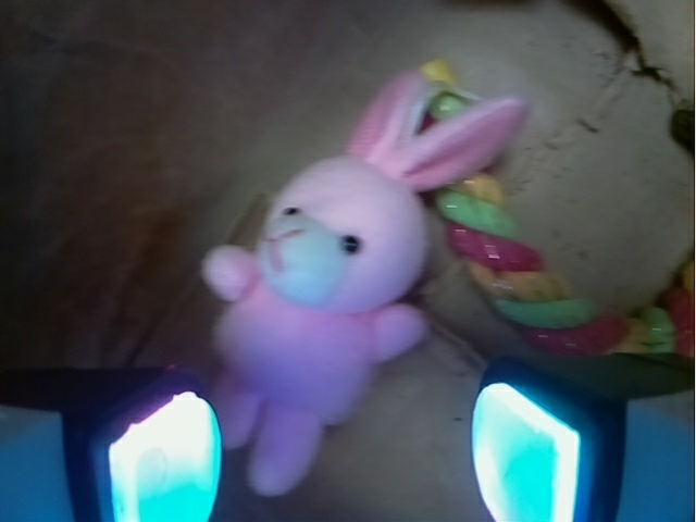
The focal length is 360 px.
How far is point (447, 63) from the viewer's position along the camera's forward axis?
0.10 m

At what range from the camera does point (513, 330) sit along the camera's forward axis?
0.325 feet

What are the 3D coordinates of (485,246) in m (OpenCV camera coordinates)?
(0.039, -0.005, 0.090)

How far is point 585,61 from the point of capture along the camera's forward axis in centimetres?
9.6

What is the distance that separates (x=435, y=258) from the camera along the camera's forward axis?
3.93 inches

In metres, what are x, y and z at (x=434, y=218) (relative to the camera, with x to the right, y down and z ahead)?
(0.029, -0.013, 0.099)

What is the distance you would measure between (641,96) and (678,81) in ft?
0.04

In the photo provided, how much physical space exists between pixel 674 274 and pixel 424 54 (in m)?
0.10

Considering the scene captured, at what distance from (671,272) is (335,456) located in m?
0.12

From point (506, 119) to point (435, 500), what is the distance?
109 millimetres

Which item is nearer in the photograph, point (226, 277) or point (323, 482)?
point (226, 277)

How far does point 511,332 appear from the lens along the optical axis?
9.9 cm

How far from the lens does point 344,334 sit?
0.268 ft

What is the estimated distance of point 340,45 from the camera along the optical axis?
0.329 ft

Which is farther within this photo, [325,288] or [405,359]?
[405,359]

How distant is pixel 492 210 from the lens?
0.09 meters

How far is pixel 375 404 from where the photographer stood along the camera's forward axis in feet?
0.36

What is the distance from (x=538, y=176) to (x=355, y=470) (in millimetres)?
105

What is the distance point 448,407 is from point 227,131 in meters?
0.10

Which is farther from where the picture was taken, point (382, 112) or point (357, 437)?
point (357, 437)

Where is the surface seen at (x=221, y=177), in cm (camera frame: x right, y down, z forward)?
(-3.2, -2.6, 10.5)
